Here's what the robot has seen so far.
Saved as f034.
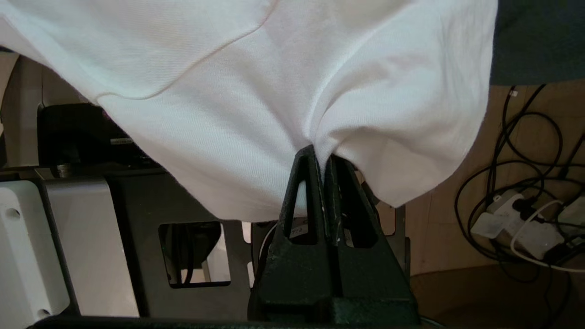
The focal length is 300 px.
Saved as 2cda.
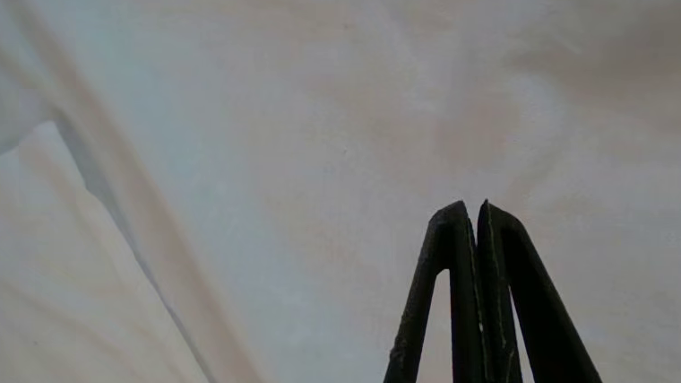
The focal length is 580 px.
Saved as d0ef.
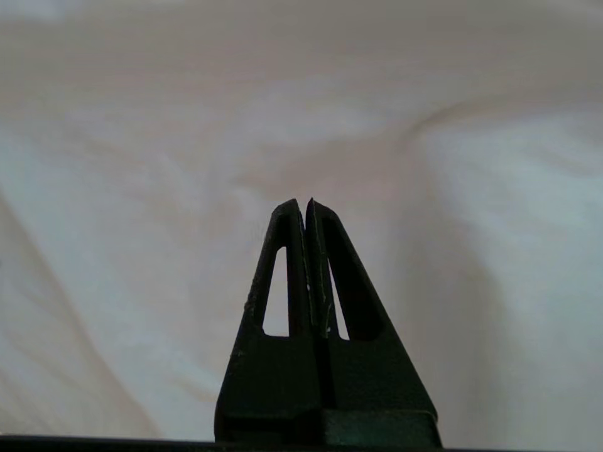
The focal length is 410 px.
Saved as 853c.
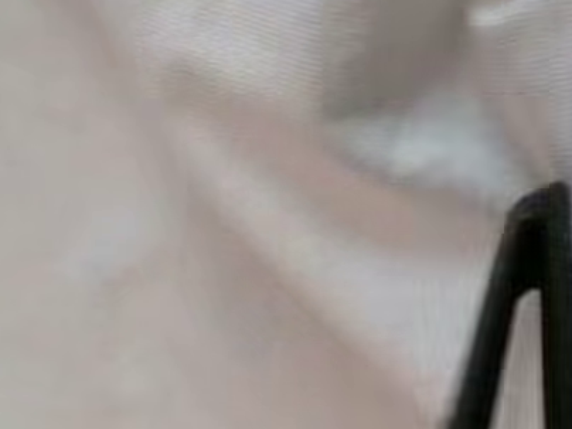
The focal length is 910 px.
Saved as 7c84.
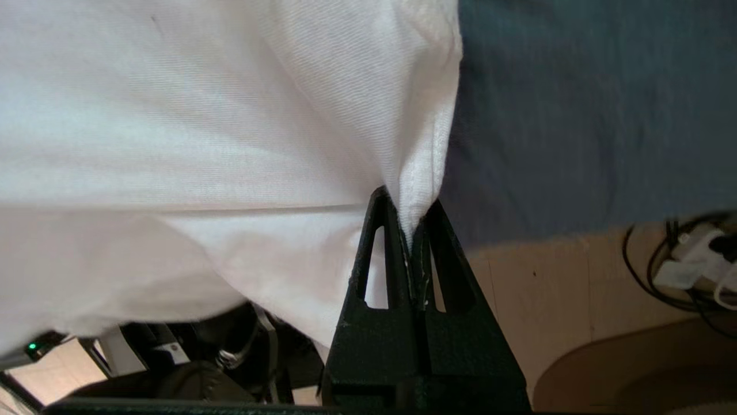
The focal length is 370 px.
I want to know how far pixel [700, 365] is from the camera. 66.1 cm
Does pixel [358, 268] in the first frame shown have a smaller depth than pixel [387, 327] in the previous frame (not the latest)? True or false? true
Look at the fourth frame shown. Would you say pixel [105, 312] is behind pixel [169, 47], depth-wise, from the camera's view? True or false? true
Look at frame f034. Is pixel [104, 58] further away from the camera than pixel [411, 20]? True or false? true
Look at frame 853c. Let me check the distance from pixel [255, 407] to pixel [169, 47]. 6.0 cm
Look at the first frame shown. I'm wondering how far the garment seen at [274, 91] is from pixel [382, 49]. 5.5 cm
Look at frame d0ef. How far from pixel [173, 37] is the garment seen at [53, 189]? 10.3 cm
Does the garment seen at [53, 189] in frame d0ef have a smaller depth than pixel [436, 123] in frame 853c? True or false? false
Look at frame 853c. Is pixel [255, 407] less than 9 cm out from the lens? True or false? false
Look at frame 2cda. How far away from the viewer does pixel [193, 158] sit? 18.7 cm
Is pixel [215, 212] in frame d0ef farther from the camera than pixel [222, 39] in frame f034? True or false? true
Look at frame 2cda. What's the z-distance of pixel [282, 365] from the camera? 18.5 cm
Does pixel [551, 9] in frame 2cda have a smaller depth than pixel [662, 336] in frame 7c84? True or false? true
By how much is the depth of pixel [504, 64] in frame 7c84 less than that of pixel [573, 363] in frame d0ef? 3.5 cm
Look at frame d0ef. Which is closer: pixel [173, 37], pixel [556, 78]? pixel [556, 78]
